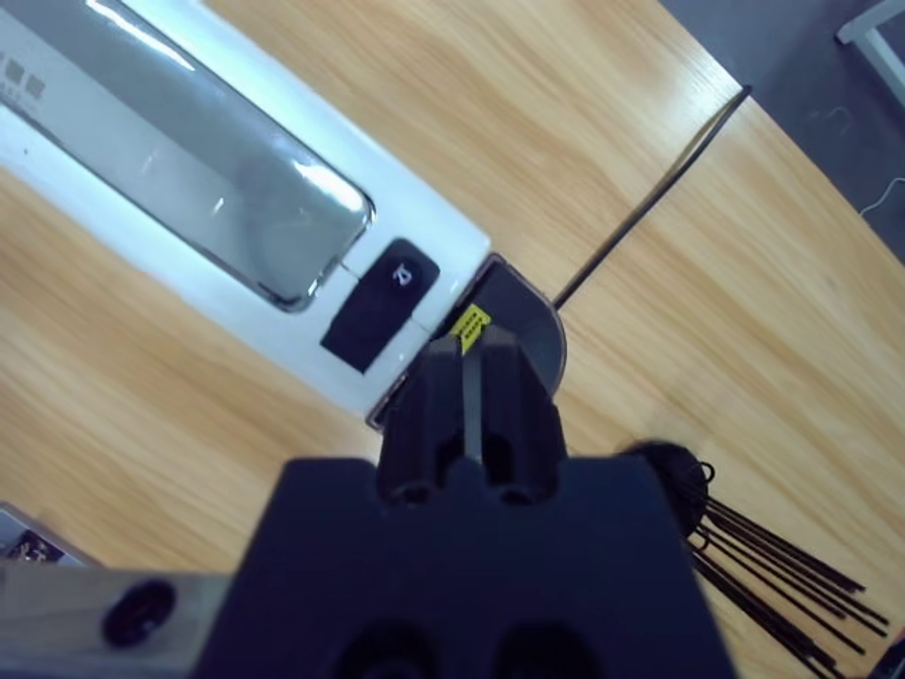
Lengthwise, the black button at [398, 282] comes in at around 5 cm.
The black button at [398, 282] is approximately 2 cm in width.
